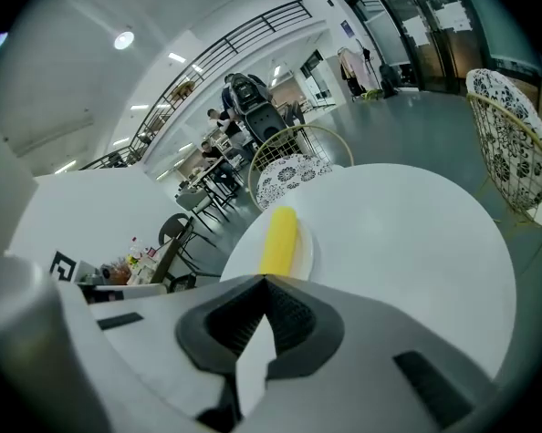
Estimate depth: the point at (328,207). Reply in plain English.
The point at (328,207) sits about 0.282 meters away.
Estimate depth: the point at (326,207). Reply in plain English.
The point at (326,207) sits about 0.285 meters away.
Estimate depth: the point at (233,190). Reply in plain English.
The point at (233,190) sits about 2.921 meters away.
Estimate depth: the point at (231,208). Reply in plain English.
The point at (231,208) sits about 2.478 meters away.
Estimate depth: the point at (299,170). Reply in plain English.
The point at (299,170) sits about 0.728 meters away.
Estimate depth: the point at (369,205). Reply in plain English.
The point at (369,205) sits about 0.225 meters away.
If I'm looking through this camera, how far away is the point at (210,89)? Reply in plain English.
I'd estimate 2.934 meters.
